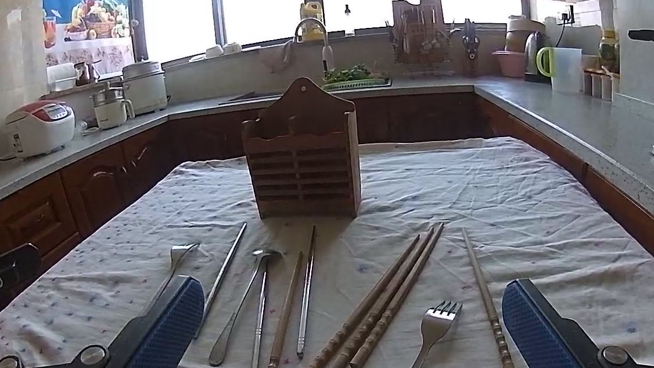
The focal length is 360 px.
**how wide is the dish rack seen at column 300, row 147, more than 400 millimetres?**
no

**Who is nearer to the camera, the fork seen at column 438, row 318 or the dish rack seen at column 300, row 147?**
the fork

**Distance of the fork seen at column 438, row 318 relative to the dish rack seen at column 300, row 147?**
approximately 28.1 centimetres

